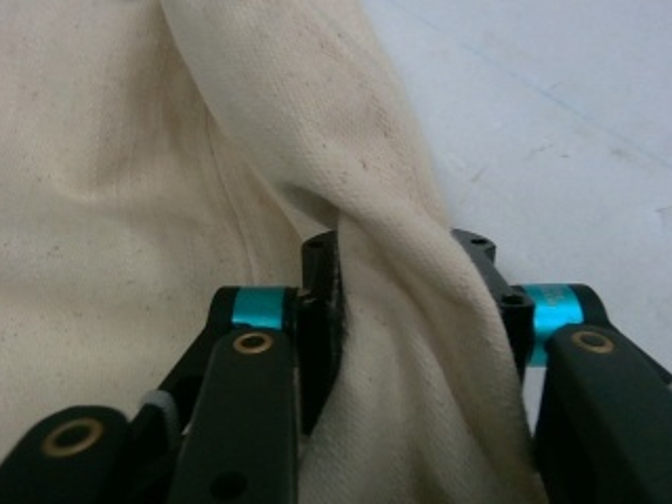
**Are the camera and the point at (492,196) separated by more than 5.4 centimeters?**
yes

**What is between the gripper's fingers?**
A fold of cream fabric

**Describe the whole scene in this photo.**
A black robotic gripper with shiny blue-teal parts has its two fingers on either side of a bunched fold of cream-coloured woven fabric. The fabric covers the left and centre of the view. A pale, slightly marked surface shows on the right.

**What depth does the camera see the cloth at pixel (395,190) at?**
I'd say 9.2 centimeters.

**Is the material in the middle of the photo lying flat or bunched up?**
Bunched up into folds

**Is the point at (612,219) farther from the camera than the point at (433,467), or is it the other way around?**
I think the point at (612,219).

